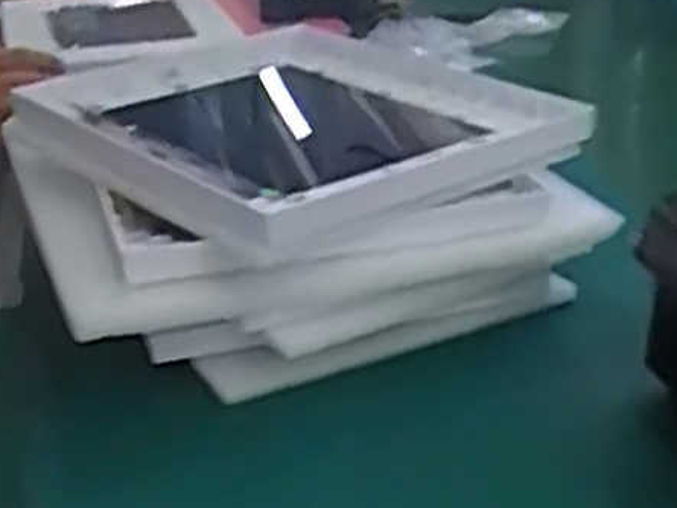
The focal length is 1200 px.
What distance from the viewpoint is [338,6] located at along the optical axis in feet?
4.722

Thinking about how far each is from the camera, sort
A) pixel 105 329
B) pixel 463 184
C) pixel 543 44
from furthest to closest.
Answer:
1. pixel 543 44
2. pixel 463 184
3. pixel 105 329

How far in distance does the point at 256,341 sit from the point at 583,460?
19.4 cm

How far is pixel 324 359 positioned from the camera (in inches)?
27.21

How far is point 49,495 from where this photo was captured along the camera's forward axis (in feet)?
1.945

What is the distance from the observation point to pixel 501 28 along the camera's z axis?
1399 millimetres

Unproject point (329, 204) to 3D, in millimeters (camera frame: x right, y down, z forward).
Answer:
(-5, -26, 633)

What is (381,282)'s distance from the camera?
26.83 inches

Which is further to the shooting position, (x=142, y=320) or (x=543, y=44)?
(x=543, y=44)

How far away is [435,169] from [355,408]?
14.2 cm

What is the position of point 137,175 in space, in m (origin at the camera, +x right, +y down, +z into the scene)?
(-0.120, -0.047, 0.718)

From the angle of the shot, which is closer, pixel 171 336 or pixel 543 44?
pixel 171 336

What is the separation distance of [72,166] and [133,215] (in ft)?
0.250

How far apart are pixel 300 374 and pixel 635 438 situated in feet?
0.629

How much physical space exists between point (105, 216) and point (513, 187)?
241 millimetres

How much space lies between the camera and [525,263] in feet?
2.381

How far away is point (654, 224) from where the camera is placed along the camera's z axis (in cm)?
60.7

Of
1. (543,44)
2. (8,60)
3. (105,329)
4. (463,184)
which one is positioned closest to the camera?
(105,329)

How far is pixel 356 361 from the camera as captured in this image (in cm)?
70.4

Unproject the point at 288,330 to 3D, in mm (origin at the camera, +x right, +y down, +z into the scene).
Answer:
(-28, 43, 674)

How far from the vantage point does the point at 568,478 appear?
0.657 meters

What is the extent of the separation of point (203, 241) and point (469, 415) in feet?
0.610

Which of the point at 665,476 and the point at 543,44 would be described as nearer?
the point at 665,476
